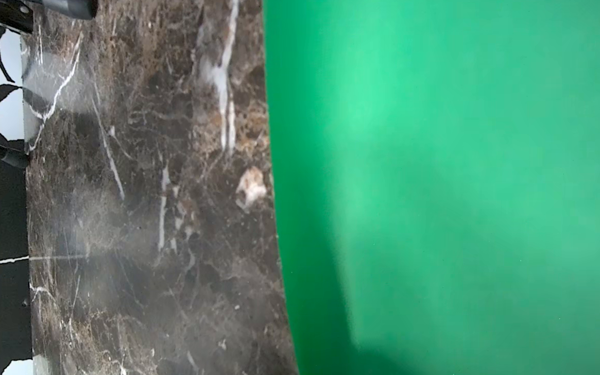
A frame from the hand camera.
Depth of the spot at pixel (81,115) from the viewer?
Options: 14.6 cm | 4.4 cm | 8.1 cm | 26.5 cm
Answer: 26.5 cm
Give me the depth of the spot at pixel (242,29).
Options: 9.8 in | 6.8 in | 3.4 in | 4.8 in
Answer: 4.8 in
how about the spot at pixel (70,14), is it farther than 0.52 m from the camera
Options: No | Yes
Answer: No
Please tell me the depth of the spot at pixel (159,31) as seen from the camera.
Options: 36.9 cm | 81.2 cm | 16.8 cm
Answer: 16.8 cm
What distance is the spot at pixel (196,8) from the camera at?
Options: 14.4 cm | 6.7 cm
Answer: 14.4 cm
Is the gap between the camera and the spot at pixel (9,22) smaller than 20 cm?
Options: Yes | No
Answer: No
